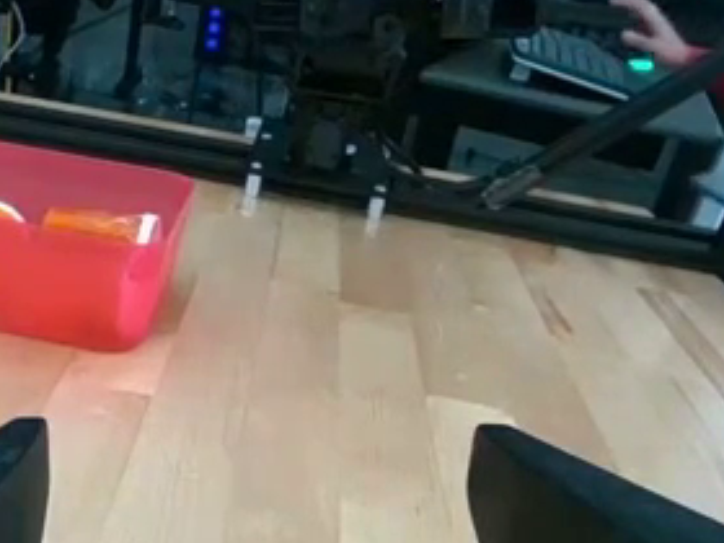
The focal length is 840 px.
Looking at this photo, what's the depth of the spot at pixel (363, 117)?
719 millimetres.
For this photo, is the spot at pixel (24, 3) or the spot at pixel (112, 337) closer to the camera?
The spot at pixel (112, 337).
i need the depth for the spot at pixel (55, 19)
2770 millimetres.
What's the straight distance from the spot at pixel (24, 3) over to the spot at pixel (174, 195)?
2021 millimetres.
i need the depth for the spot at pixel (195, 270)
546 millimetres.
